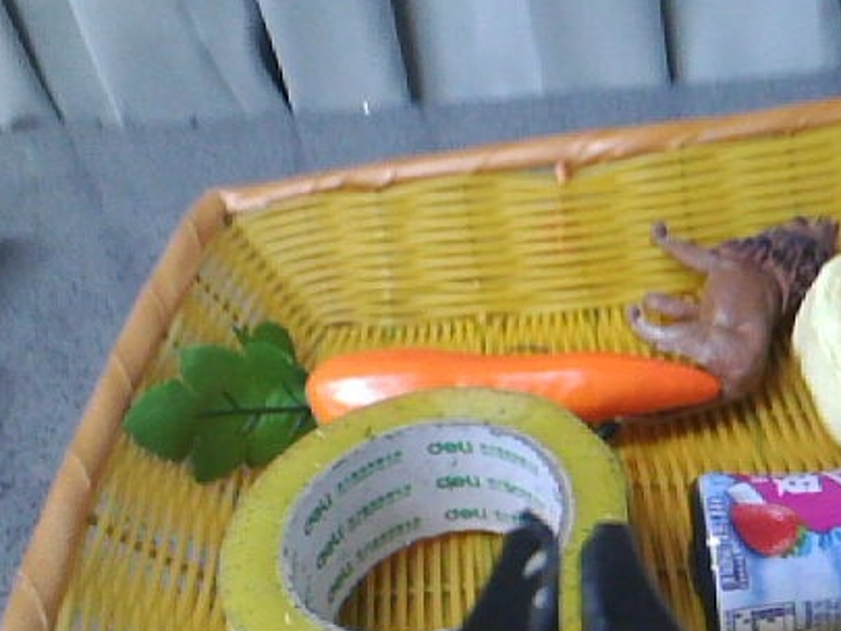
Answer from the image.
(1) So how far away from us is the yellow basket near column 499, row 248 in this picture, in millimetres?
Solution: roughly 425 millimetres
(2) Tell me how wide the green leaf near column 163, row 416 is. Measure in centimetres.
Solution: roughly 2.2 centimetres
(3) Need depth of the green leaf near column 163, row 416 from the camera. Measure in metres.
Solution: roughly 0.330 metres
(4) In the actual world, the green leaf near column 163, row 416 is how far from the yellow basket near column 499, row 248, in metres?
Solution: roughly 0.153 metres
